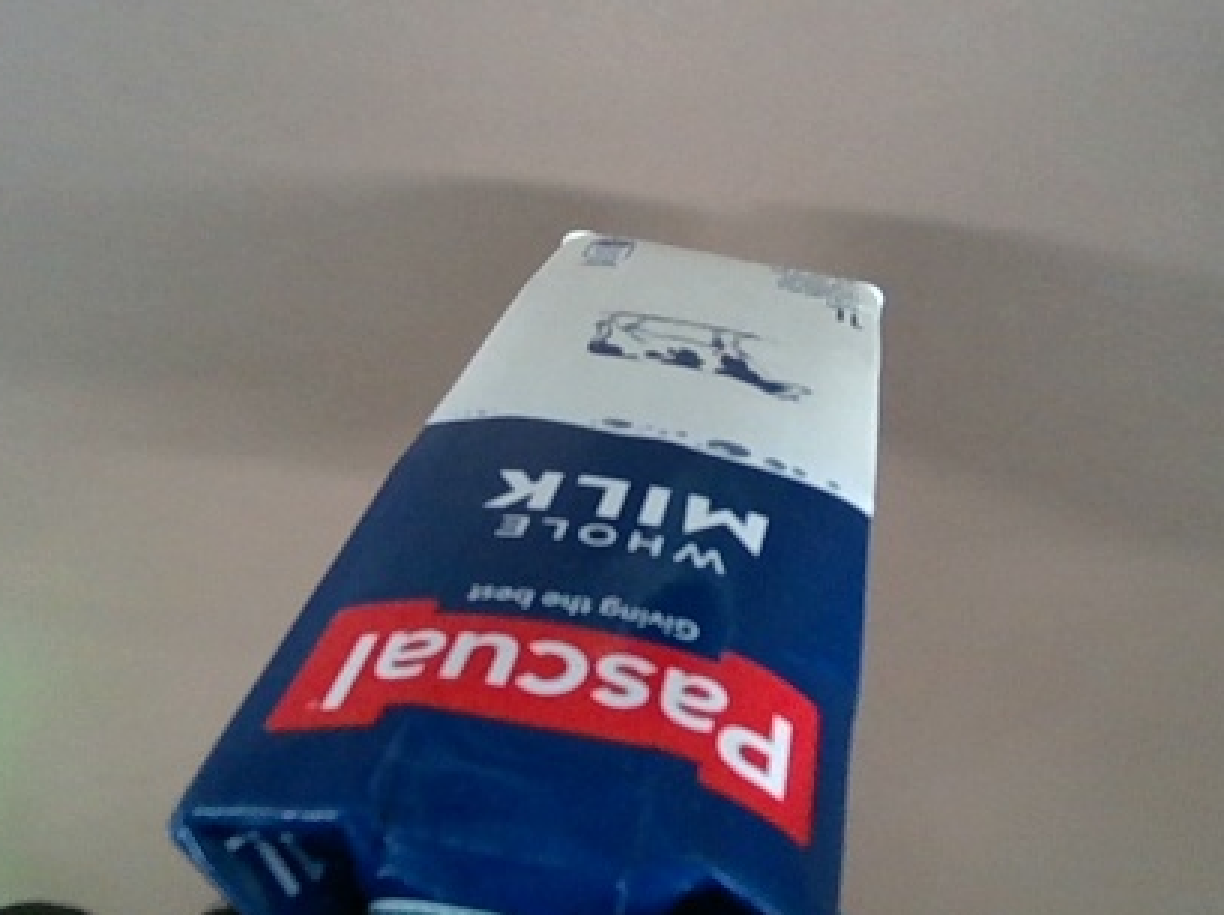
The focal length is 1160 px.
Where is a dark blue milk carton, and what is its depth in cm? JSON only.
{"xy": [522, 796], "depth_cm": 10.0}
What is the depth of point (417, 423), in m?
0.410
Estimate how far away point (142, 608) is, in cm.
46.8
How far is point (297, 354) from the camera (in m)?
0.402
